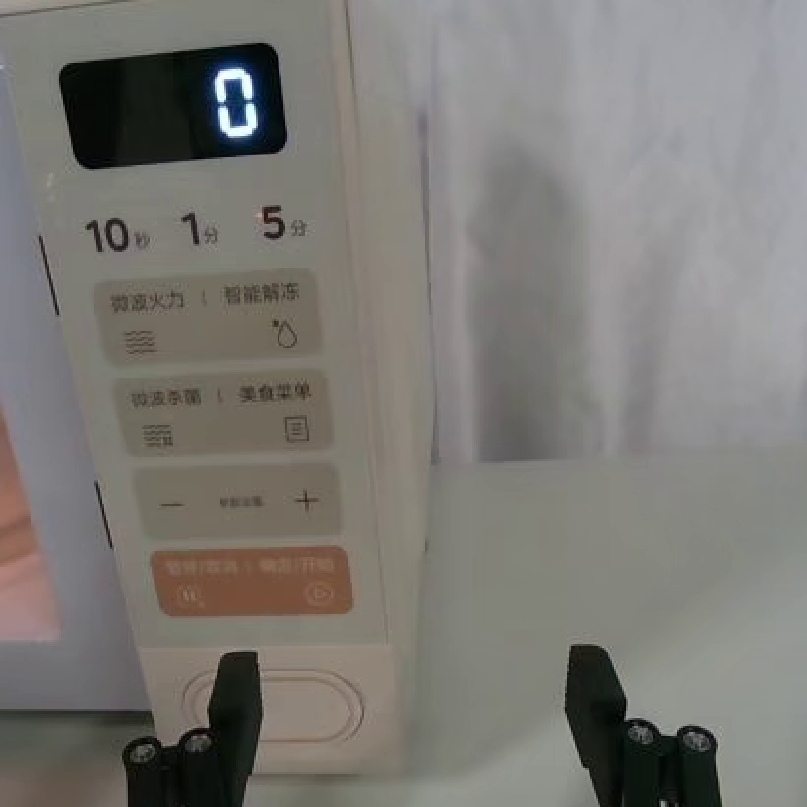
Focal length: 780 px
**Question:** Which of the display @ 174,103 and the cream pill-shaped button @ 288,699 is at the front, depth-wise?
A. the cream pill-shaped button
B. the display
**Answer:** B.

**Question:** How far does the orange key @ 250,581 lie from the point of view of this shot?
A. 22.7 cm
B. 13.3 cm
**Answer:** A.

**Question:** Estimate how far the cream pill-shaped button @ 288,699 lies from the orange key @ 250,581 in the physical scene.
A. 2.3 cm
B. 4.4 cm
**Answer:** B.

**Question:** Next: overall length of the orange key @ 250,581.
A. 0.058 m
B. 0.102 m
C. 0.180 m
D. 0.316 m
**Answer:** A.

